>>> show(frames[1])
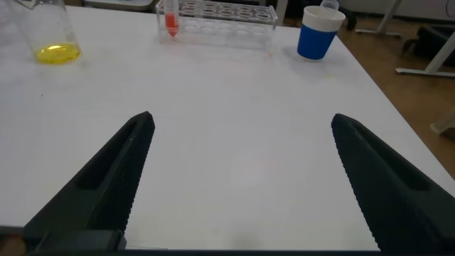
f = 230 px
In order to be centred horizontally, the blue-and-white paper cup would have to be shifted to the left.
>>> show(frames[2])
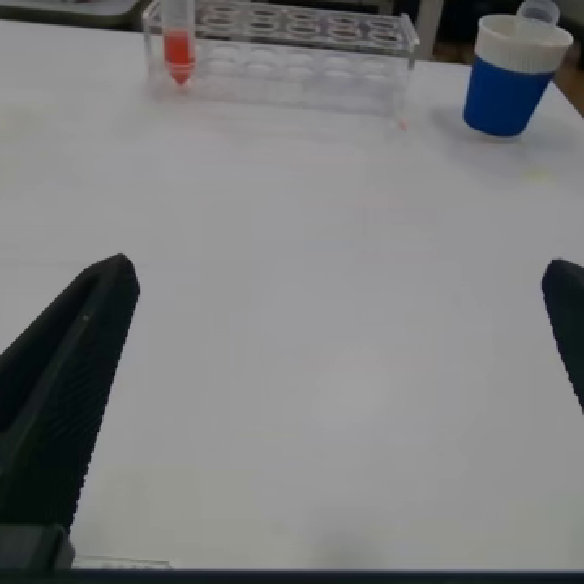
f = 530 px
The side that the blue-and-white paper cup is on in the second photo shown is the right.
